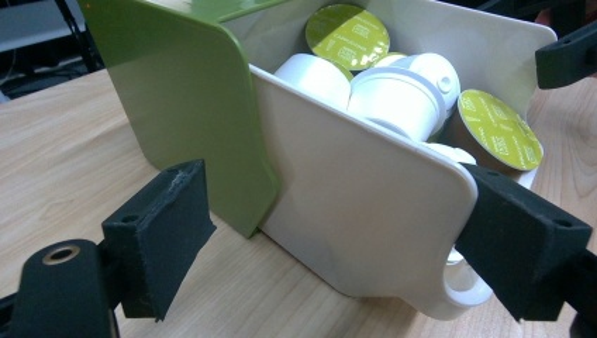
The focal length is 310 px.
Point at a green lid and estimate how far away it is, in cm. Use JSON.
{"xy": [345, 31], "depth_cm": 19.1}
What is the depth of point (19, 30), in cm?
127.9
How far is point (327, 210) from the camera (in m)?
0.114
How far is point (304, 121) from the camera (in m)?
0.091
